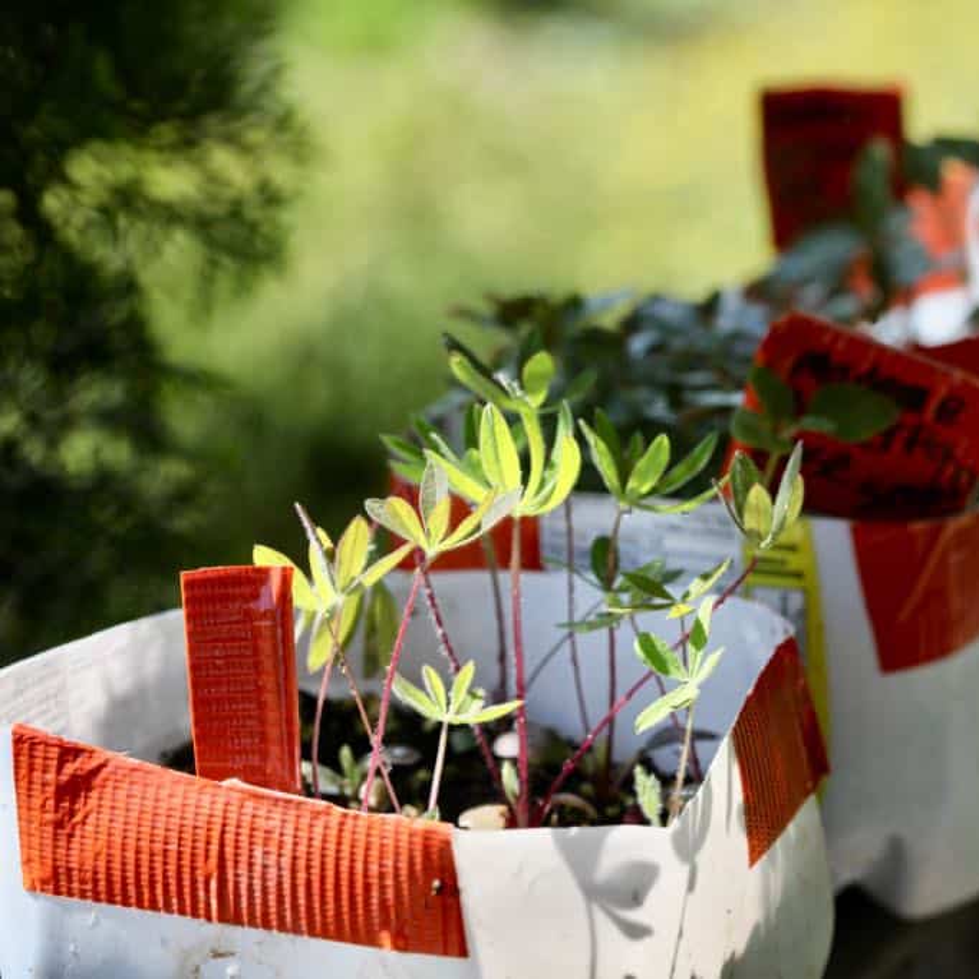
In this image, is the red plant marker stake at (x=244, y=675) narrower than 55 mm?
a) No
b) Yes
b)
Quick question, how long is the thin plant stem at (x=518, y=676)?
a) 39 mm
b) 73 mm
b)
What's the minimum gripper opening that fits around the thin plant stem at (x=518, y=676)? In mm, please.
2 mm
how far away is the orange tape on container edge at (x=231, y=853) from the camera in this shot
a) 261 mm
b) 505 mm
b)
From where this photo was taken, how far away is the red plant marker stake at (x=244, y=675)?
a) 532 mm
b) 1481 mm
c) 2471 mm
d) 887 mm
a)
